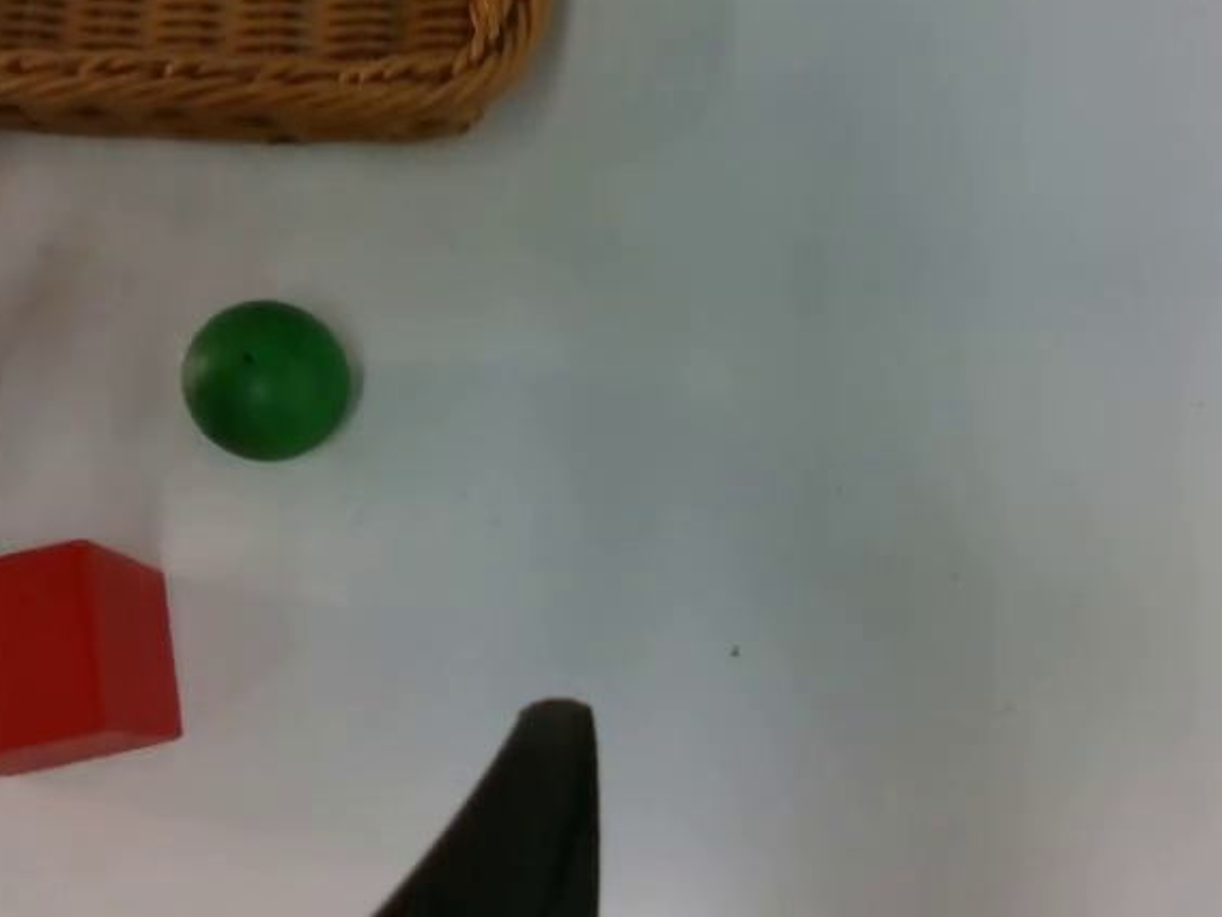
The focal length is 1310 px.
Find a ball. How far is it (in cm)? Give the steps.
Pixel: (267, 379)
Endpoints: (203, 325), (329, 436)
Apparent size = sqrt((329 - 203)**2 + (436 - 325)**2) = 168 px
Actual size ~ 4.4 cm
Depth = focal length * actual size / apparent size = 1310 * 4.4 / 168 = 34.3 cm
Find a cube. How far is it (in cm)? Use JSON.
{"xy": [65, 655], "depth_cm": 31.8}
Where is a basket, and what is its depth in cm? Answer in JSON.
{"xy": [293, 35], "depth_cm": 41.0}
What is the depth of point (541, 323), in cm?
39.3
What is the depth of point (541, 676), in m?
0.362
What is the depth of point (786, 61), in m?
0.415
